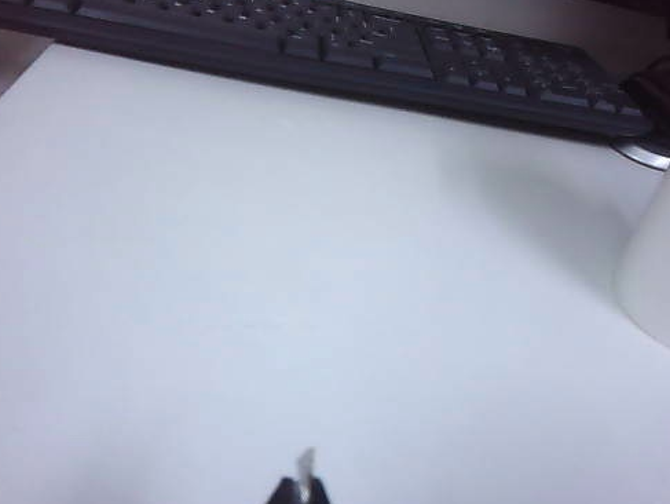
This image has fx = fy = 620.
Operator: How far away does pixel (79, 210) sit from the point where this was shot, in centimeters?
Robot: 25.0 cm
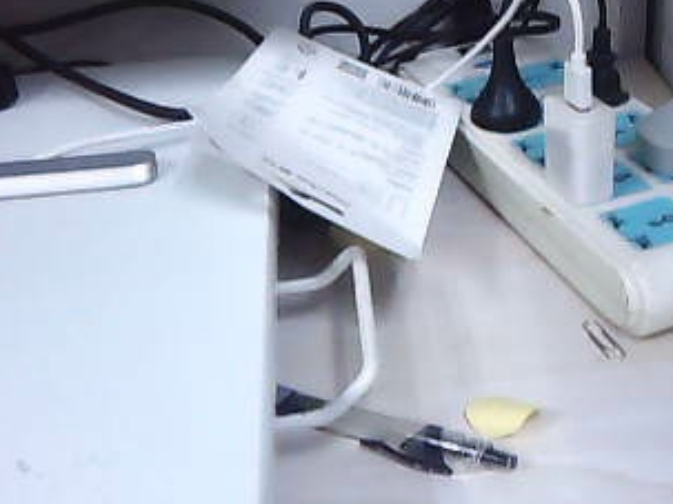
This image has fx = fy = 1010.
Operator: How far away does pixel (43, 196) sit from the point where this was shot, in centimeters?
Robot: 43.4 cm
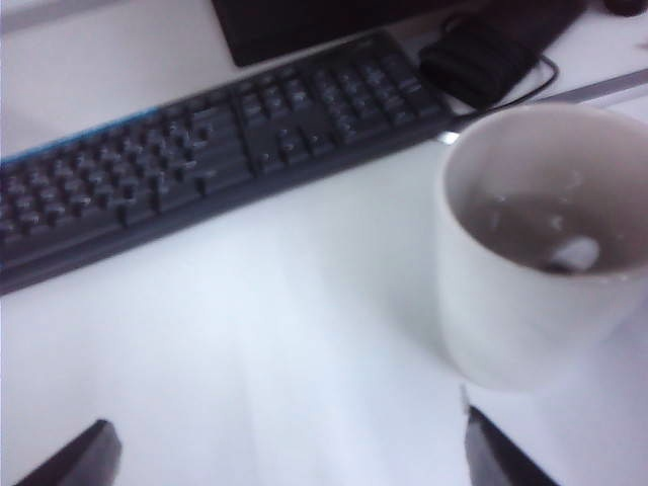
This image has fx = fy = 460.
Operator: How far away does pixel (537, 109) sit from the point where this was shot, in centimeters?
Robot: 17.8 cm
